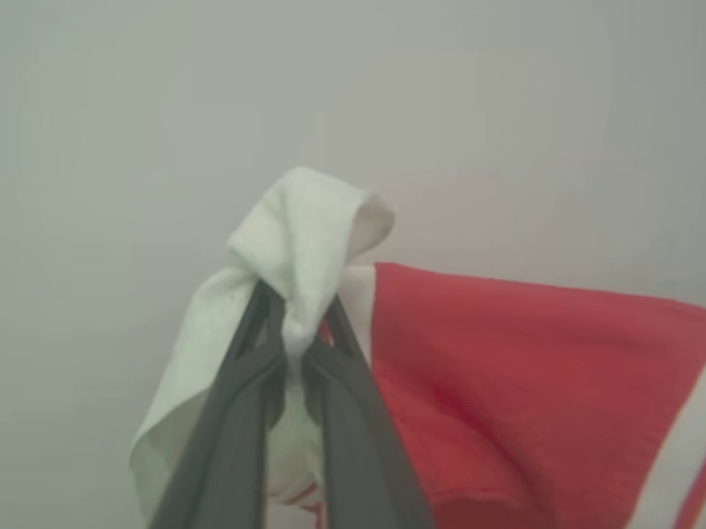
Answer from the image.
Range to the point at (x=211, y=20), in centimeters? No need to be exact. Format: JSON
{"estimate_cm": 24}
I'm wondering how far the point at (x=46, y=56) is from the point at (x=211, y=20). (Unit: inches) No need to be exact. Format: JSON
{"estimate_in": 4}
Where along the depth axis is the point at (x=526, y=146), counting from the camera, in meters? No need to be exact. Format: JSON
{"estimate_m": 0.29}
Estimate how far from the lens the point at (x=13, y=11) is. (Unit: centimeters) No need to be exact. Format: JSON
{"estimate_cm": 22}
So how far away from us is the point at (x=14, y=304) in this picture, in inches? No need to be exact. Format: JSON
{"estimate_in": 11}
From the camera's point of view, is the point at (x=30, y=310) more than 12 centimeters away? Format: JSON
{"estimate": true}
